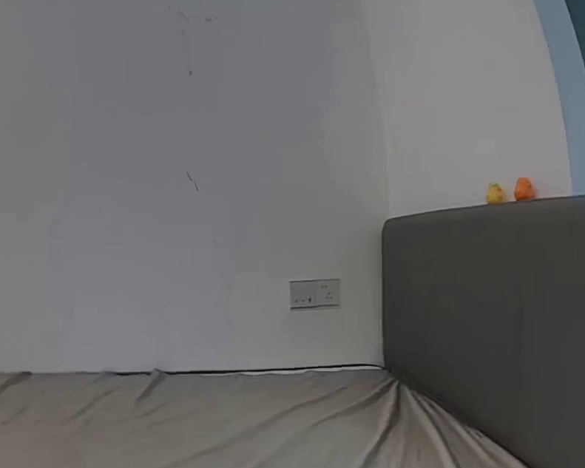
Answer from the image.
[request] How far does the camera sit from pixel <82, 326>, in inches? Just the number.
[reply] 50.1
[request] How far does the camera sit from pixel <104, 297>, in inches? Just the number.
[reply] 50.9
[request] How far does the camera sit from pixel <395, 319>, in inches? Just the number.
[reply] 52.7
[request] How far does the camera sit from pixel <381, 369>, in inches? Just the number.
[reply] 54.6
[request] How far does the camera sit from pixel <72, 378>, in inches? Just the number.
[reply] 46.8
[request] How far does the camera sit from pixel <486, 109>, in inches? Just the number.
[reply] 36.5
